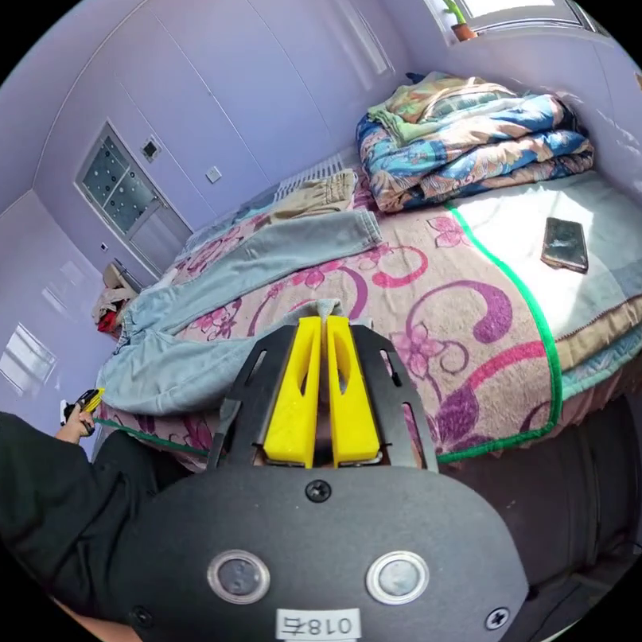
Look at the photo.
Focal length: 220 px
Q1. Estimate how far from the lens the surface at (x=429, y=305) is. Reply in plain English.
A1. 28.6 cm or so.

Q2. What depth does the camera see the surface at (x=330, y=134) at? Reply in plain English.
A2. Roughly 114.5 cm from the viewpoint.

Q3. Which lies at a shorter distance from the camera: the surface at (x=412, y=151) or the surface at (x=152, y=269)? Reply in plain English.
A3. The surface at (x=412, y=151) is in front.

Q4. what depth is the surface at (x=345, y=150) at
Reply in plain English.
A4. Its depth is about 117.6 cm.

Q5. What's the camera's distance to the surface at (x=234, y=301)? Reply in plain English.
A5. Its depth is about 57.1 cm.

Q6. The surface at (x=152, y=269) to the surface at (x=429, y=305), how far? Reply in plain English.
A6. Just about 263.5 cm.

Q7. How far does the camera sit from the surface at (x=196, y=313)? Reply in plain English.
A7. Close to 62.7 cm.

